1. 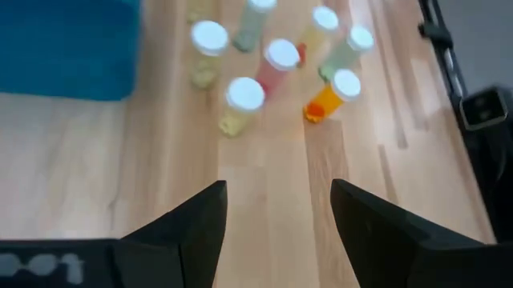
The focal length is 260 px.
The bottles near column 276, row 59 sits 21 cm from the camera.
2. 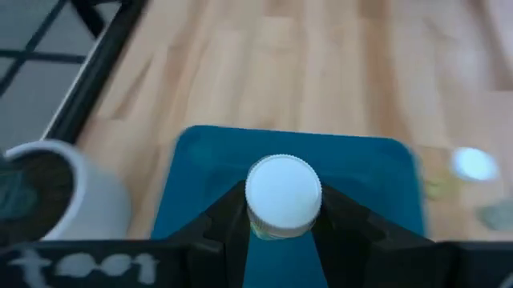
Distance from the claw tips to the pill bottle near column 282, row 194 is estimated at 2 cm.
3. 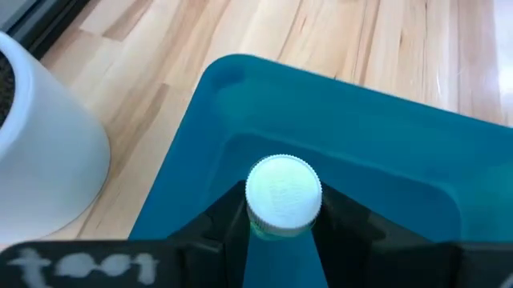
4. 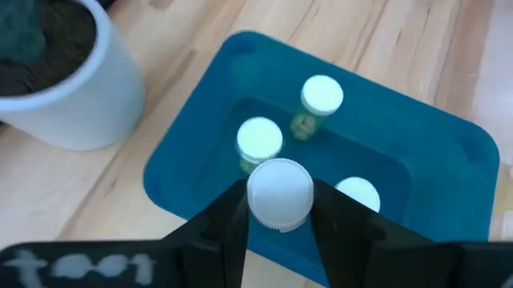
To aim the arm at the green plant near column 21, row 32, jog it 14 cm to the left and 7 cm up.
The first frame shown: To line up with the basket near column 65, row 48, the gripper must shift left.
